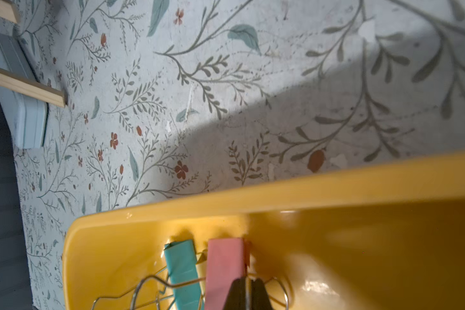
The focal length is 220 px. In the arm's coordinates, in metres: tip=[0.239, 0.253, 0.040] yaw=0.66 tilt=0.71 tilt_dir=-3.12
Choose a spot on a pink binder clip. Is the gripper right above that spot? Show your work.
Pink binder clip: pixel (222, 278)
Spot straight below the gripper: (279, 264)
Gap right in the image: about -0.014 m
Gap up in the image: about 0.002 m
Image right, in the arm's axes = (cos(yaw), sin(yaw)) = (cos(0.66), sin(0.66)) = (0.790, 0.613)
Image up, in the arm's axes = (-sin(yaw), cos(yaw)) = (-0.613, 0.790)
Move = gap right * image right + gap up * image up = -0.014 * (0.790, 0.613) + 0.002 * (-0.613, 0.790) = (-0.012, -0.007) m
New position = tip + move = (0.239, 0.253) + (-0.012, -0.007) = (0.227, 0.246) m
Length of the move = sqrt((-0.012)^2 + (-0.007)^2) = 0.014 m
Lined up (within 0.02 m)? 0.014 < 0.02, so yes
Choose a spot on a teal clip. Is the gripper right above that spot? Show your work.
Teal clip: pixel (183, 278)
Spot straight below the gripper: (279, 264)
Gap right in the image: about -0.065 m
Gap up in the image: about -0.022 m
Image right, in the arm's axes = (cos(yaw), sin(yaw)) = (cos(0.66), sin(0.66)) = (0.790, 0.613)
Image up, in the arm's axes = (-sin(yaw), cos(yaw)) = (-0.613, 0.790)
Move = gap right * image right + gap up * image up = -0.065 * (0.790, 0.613) + (-0.022) * (-0.613, 0.790) = (-0.038, -0.057) m
New position = tip + move = (0.239, 0.253) + (-0.038, -0.057) = (0.201, 0.196) m
Length of the move = sqrt((-0.038)^2 + (-0.057)^2) = 0.069 m
Lined up (within 0.02 m)? 0.069 >= 0.02, so no
